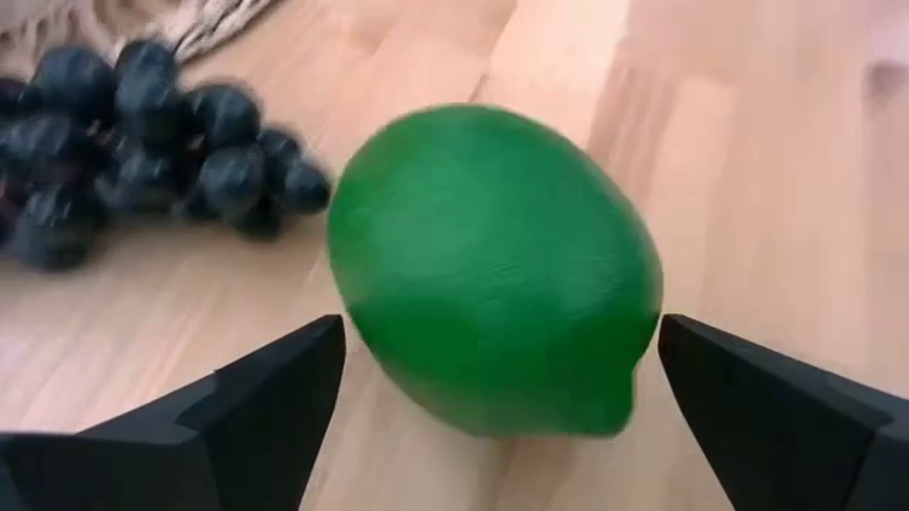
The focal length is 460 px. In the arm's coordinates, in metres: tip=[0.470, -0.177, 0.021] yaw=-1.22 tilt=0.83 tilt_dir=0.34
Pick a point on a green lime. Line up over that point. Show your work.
Green lime: at (494, 267)
Going straight down, the gripper lands at: (500, 340)
Gap right in the image ≈ -0.005 m
Gap up in the image ≈ 0.002 m
Image right, in the arm's axes = (cos(yaw), sin(yaw)) = (cos(-1.22), sin(-1.22)) = (0.344, -0.939)
Image up, in the arm's axes = (-sin(yaw), cos(yaw)) = (0.939, 0.344)
Move = gap right × image right + gap up × image up = -0.005 × (0.344, -0.939) + 0.002 × (0.939, 0.344) = (0.000, 0.005) m
New position = tip + move = (0.470, -0.177) + (0.000, 0.005) = (0.470, -0.172) m
Length of the move = √(0.000² + 0.005²) = 0.005 m
Lined up already (within 0.02 m)? 0.005 < 0.02, so yes
